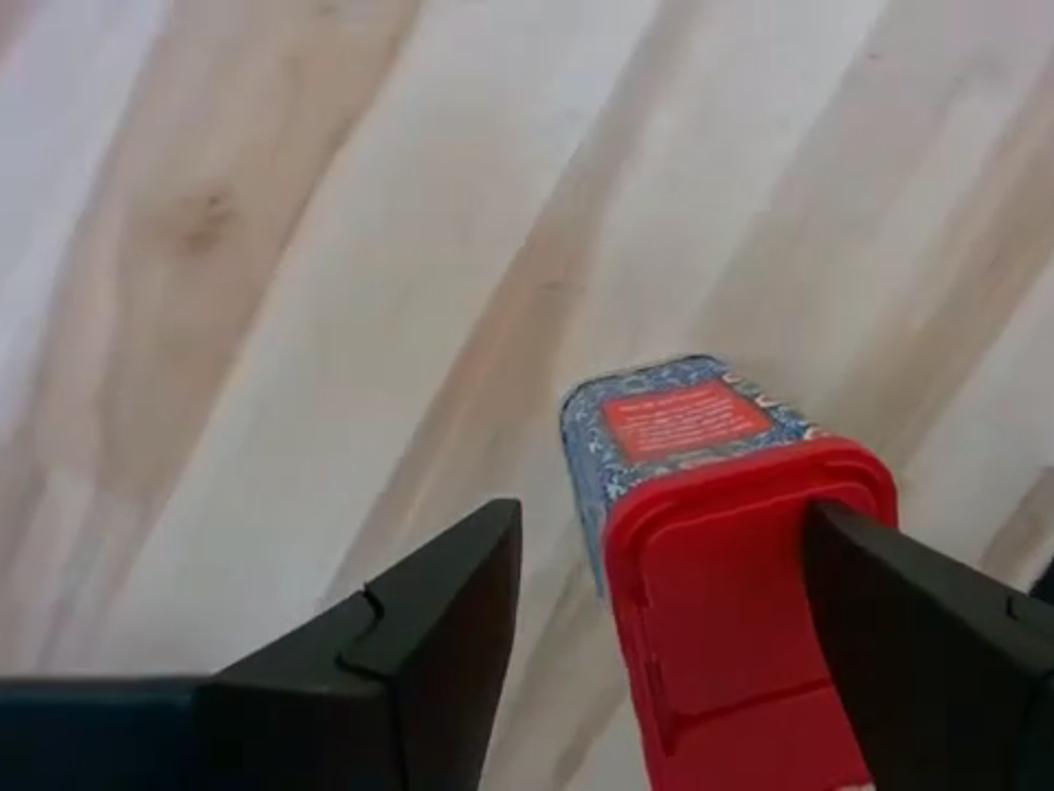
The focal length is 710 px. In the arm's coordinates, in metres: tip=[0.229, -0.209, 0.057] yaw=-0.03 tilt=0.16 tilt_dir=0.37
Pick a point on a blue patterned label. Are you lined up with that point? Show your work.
Blue patterned label: at (666, 418)
Where the gripper would land: (667, 526)
Offset right in the picture: about 0.007 m
Offset up in the picture: about 0.008 m
Picture right, in the arm's axes = (cos(yaw), sin(yaw)) = (cos(-0.03), sin(-0.03)) = (1.000, -0.030)
Picture up, in the arm's axes = (-sin(yaw), cos(yaw)) = (0.030, 1.000)
Move = offset right * picture right + offset up * picture up = 0.007 * (1.000, -0.030) + 0.008 * (0.030, 1.000) = (0.007, 0.008) m
Goal = tip + move = (0.229, -0.209) + (0.007, 0.008) = (0.236, -0.201) m
Length of the move = sqrt(0.007^2 + 0.008^2) = 0.011 m
Lined up (within 0.02 m)? 0.011 < 0.02, so yes
